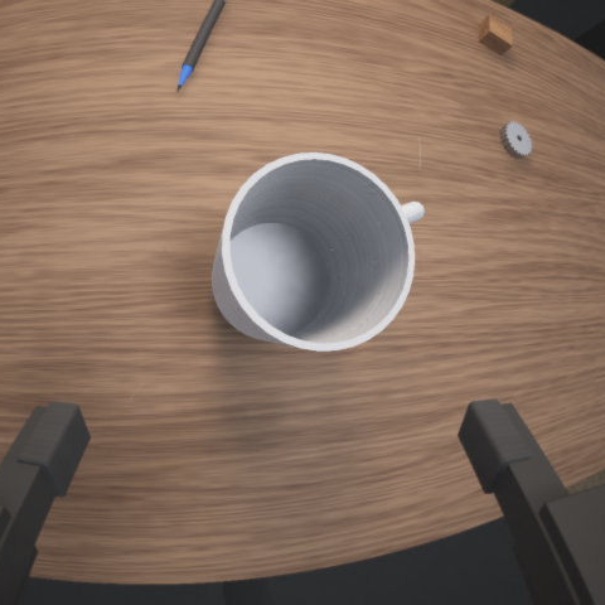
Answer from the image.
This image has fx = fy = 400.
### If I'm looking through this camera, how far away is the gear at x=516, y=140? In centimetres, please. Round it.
31

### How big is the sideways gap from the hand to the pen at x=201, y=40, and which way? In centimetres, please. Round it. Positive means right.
-6

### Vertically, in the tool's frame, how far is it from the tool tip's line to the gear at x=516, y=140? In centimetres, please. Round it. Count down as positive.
-7

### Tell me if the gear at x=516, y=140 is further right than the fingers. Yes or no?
yes

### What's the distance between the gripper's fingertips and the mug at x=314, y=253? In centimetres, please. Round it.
19

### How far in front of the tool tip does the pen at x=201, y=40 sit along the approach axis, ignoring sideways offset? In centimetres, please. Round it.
25

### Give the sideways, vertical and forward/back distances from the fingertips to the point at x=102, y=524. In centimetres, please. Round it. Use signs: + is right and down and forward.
[-12, 17, 7]

